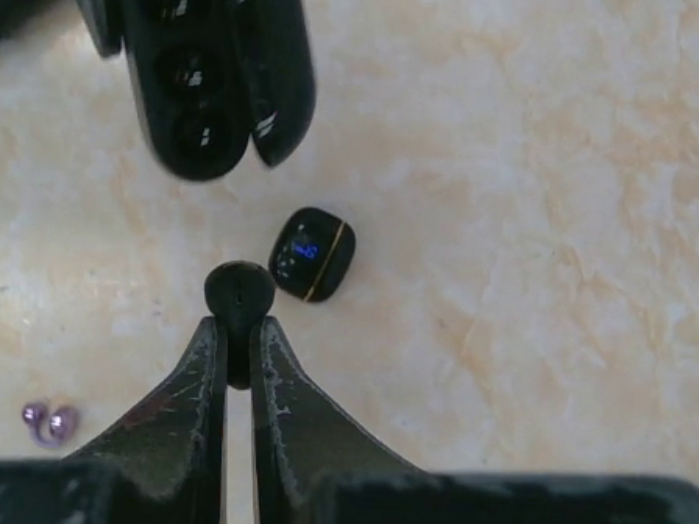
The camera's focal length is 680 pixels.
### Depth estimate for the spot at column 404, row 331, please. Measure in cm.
About 42.2 cm

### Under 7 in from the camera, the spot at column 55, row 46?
No

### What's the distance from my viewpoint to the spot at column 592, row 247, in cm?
About 46.2 cm

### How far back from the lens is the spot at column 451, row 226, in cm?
About 43.8 cm

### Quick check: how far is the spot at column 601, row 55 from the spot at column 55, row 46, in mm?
About 361 mm

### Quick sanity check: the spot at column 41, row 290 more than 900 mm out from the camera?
No

